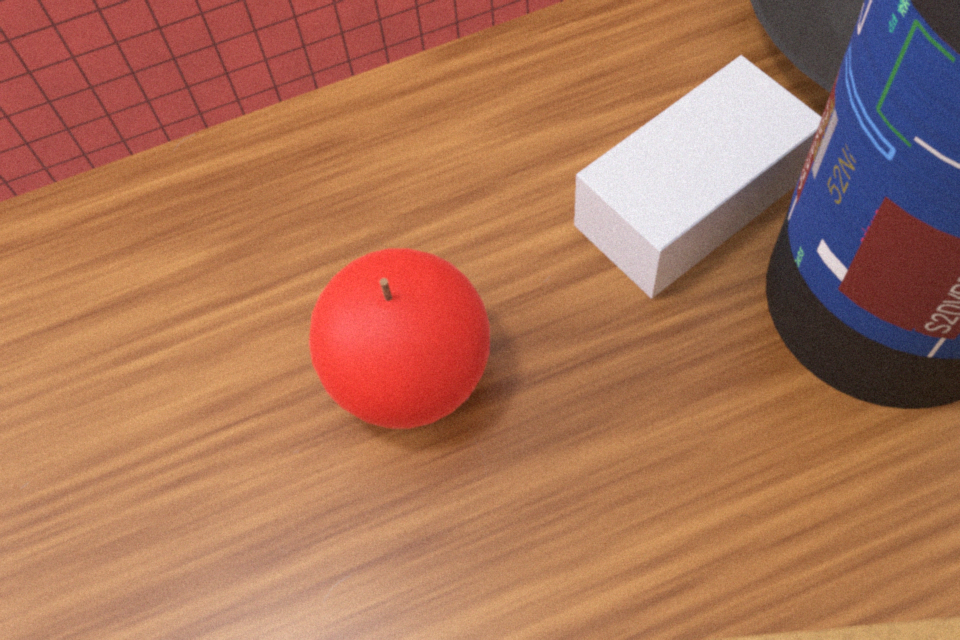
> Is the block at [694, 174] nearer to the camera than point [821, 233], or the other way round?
Point [821, 233].
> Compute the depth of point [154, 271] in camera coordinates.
0.386 meters.
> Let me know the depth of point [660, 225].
0.342 meters.
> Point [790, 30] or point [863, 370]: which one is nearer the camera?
Point [863, 370].
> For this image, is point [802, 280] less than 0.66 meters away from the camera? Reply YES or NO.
YES.
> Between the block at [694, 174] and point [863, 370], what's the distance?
0.087 meters.
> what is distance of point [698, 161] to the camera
0.353 meters.
